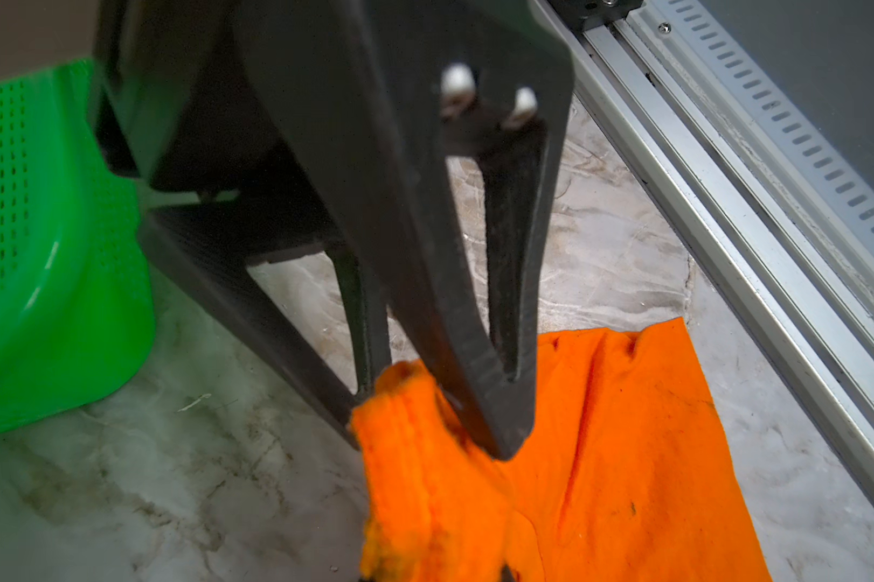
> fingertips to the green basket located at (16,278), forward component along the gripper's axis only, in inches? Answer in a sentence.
The gripper's remaining advance to be level with the green basket located at (16,278) is 2.0 in.
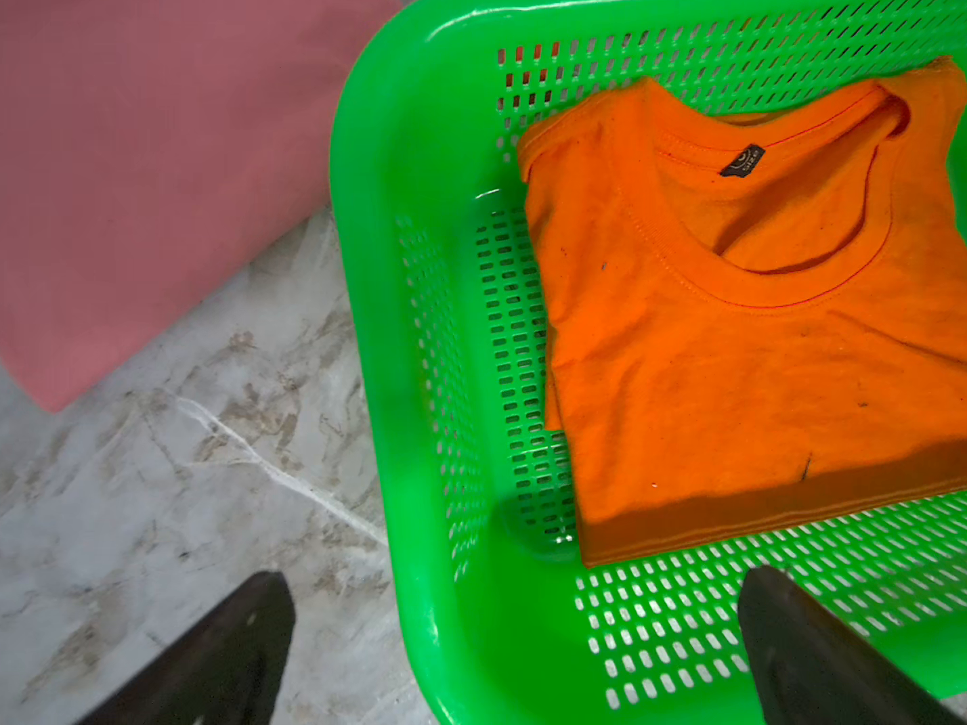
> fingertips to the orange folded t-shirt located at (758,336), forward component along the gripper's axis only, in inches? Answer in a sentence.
The gripper's remaining advance to be level with the orange folded t-shirt located at (758,336) is 5.7 in.
